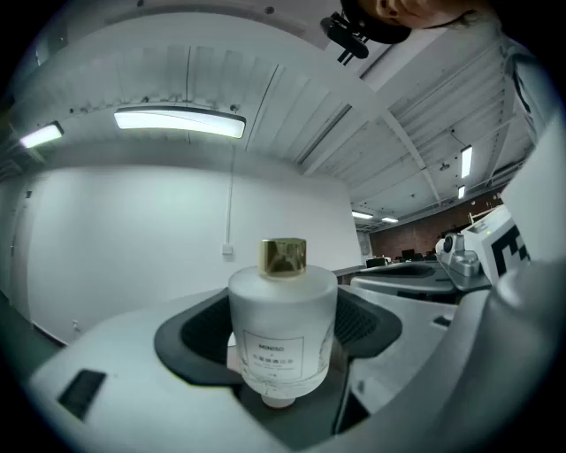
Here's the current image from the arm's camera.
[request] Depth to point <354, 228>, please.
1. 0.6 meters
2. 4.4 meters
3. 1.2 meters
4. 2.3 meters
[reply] 4. 2.3 meters
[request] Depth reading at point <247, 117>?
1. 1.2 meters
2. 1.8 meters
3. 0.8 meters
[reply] 1. 1.2 meters
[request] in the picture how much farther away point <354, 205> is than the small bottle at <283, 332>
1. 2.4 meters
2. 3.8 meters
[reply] 2. 3.8 meters
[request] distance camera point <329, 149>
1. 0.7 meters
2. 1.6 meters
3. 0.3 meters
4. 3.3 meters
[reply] 2. 1.6 meters
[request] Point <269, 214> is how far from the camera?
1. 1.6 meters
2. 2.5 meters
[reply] 1. 1.6 meters
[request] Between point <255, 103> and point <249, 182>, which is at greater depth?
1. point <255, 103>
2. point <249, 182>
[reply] 2. point <249, 182>
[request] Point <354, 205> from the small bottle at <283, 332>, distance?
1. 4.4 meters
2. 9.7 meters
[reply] 1. 4.4 meters
